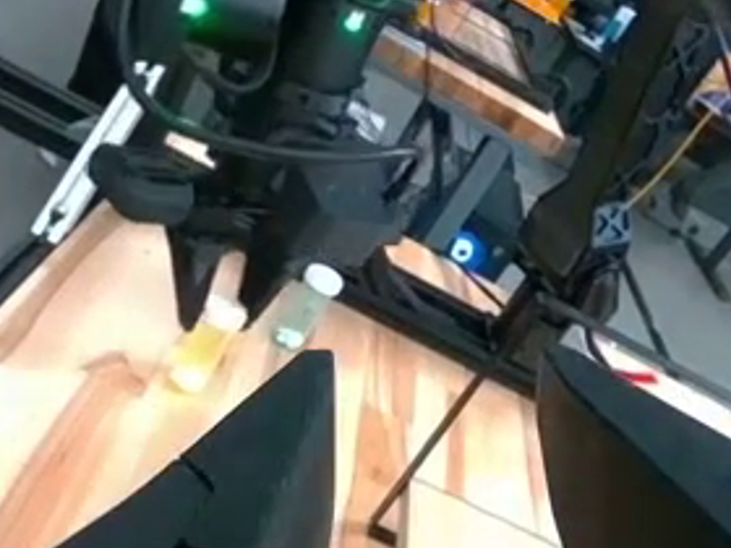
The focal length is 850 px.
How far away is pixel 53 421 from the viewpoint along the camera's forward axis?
44.3cm

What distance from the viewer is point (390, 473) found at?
1.794ft

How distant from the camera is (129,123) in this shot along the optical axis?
0.60 metres

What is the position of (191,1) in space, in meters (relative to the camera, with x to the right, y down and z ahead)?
(-0.075, -0.119, 0.368)

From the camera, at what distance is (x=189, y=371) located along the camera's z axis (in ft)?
1.73

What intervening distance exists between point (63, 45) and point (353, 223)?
2676mm

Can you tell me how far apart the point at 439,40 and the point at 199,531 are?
177.5cm

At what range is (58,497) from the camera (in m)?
0.41

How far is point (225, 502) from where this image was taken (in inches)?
2.68

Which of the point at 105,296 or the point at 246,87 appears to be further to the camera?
the point at 105,296

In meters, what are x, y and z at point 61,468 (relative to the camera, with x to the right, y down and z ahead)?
(-0.149, 0.095, 0.422)

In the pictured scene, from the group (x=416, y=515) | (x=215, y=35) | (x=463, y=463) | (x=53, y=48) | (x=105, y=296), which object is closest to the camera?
(x=215, y=35)

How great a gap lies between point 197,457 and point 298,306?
538mm

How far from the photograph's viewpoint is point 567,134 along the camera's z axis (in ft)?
5.52

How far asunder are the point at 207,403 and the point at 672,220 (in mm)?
4524

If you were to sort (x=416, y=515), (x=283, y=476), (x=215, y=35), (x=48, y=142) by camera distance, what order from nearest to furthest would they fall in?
(x=283, y=476) → (x=215, y=35) → (x=416, y=515) → (x=48, y=142)

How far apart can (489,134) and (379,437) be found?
3.939 feet

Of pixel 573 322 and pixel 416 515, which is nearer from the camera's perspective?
pixel 416 515

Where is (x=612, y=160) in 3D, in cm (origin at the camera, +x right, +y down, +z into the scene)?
(17.9, -8.3, 61.4)

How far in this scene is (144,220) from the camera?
1.330 ft

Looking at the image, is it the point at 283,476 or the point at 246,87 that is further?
the point at 246,87

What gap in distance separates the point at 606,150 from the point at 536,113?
1119 mm

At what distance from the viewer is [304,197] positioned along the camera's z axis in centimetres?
41.8
